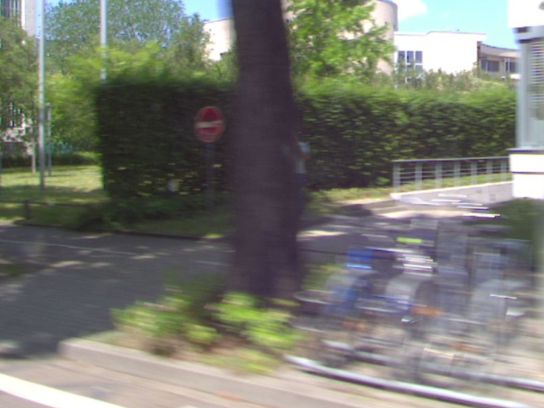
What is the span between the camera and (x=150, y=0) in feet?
194

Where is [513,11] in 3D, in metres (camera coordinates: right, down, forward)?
(5.81, -4.47, 16.61)

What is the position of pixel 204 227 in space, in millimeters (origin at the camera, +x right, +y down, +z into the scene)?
(-1158, 387, 13553)

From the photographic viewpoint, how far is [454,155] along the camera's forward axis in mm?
24702

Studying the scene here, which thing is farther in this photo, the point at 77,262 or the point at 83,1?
the point at 83,1

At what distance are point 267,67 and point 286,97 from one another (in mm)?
277

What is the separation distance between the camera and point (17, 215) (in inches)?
670

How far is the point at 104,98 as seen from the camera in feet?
49.1

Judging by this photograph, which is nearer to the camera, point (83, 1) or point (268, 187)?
point (268, 187)

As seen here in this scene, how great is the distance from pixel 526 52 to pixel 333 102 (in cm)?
530

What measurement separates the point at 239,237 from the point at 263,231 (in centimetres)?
29

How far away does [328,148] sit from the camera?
63.7ft

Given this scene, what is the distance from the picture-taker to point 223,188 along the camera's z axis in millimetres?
17027

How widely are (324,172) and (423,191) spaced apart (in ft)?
14.6

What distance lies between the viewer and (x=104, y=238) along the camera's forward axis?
43.5ft

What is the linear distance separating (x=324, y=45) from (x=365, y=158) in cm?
1232

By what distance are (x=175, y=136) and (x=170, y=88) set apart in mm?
998

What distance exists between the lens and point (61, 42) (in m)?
58.2

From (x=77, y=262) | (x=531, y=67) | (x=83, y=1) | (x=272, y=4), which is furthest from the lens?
(x=83, y=1)

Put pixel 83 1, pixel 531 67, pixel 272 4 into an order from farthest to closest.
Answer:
1. pixel 83 1
2. pixel 531 67
3. pixel 272 4

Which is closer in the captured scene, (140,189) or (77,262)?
(77,262)

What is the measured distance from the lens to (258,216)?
19.2ft

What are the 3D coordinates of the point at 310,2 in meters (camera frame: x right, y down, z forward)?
(1.55, -7.79, 28.86)
